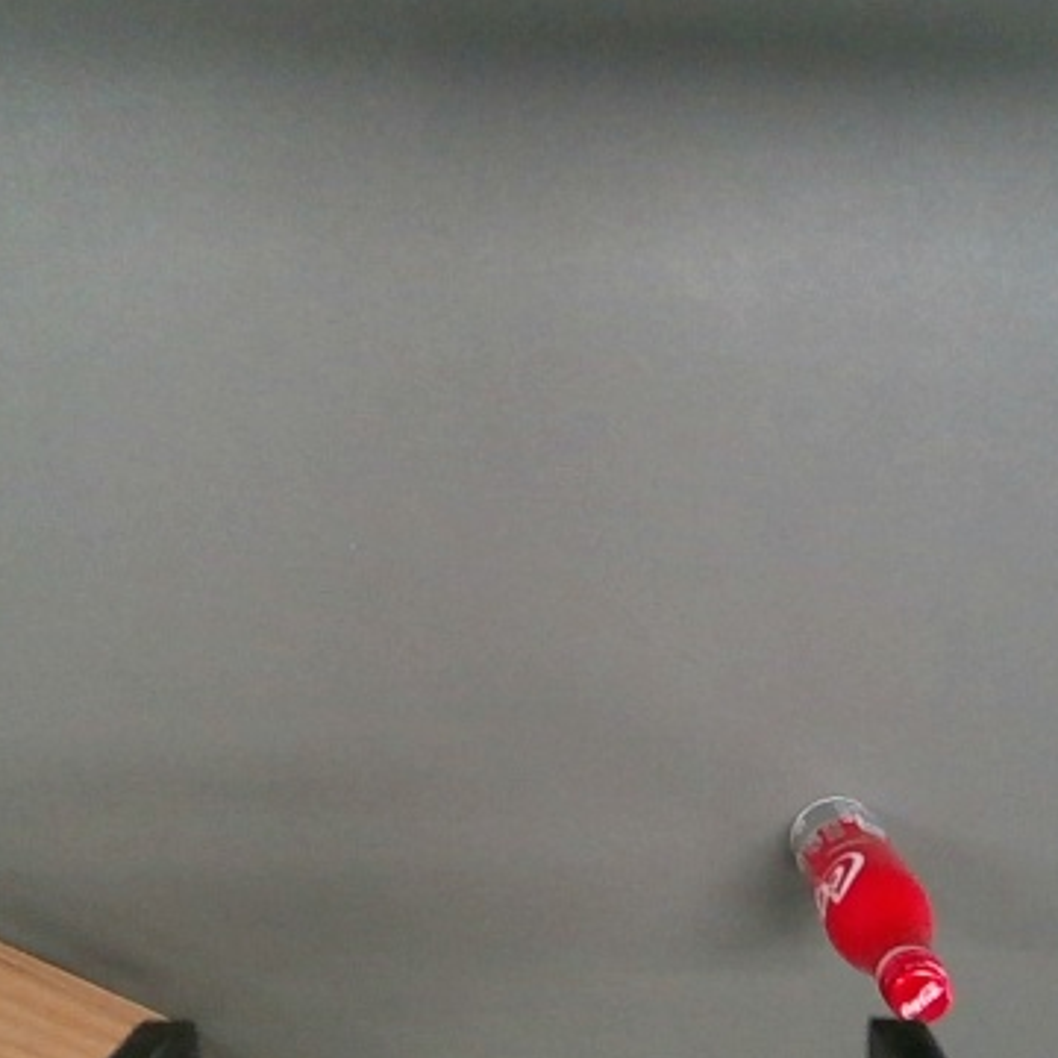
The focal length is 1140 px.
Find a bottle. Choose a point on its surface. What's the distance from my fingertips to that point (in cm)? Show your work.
Where the fingertips would meet: pixel (521, 1040), depth ≈ 15.5 cm
Bottle: pixel (868, 897), depth ≈ 52.4 cm
Forward = object depth - fingertip depth = 52.4 - 15.5 = 36.9 cm
Right of the fingertips ≈ 13.8 cm
Down from the fingertips ≈ 6.1 cm
Distance = √(forward² + right² + down²) = √(36.9² + 13.8² + 6.1²) = 39.9 cm
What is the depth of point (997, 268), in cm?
59.7
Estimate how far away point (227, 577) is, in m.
0.620
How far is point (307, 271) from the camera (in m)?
0.591
